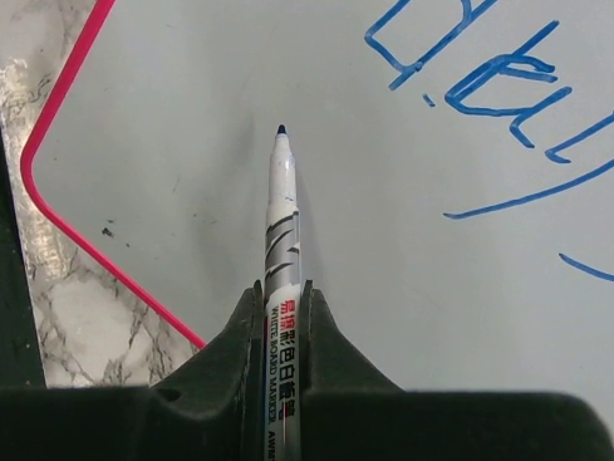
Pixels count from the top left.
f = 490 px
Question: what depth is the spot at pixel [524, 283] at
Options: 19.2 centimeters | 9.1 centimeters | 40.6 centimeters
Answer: 19.2 centimeters

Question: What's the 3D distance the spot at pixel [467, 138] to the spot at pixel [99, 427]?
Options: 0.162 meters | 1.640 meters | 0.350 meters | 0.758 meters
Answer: 0.162 meters

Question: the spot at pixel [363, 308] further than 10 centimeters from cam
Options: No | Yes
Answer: Yes

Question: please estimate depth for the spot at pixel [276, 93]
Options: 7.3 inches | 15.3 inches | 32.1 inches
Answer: 7.3 inches

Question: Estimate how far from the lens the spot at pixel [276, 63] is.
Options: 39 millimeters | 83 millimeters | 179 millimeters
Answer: 179 millimeters

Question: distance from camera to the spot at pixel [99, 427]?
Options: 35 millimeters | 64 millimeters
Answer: 35 millimeters

